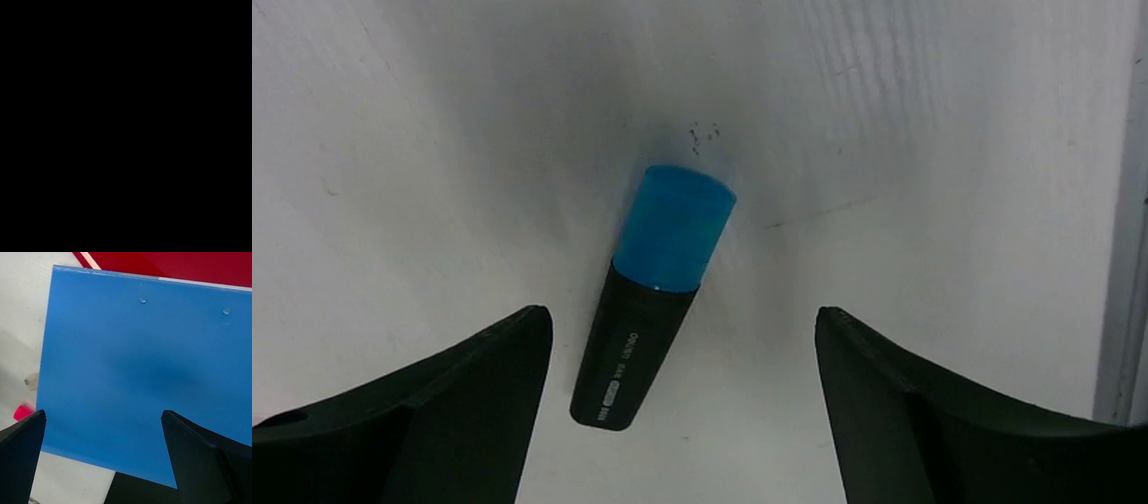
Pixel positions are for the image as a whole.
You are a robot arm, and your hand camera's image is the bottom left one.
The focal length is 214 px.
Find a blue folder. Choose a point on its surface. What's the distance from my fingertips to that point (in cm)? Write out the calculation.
Where the fingertips would meet: pixel (103, 416), depth ≈ 14.9 cm
Blue folder: pixel (157, 365), depth ≈ 24.3 cm
Forward = object depth - fingertip depth = 24.3 - 14.9 = 9.4 cm
Right of the fingertips ≈ 6.1 cm
Down from the fingertips ≈ -4.3 cm
Distance = √(forward² + right² + down²) = √(9.4² + 6.1² + (-4.3)²) = 12.0 cm
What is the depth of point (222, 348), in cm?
22.3
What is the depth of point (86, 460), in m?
0.29
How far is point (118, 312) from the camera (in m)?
0.24
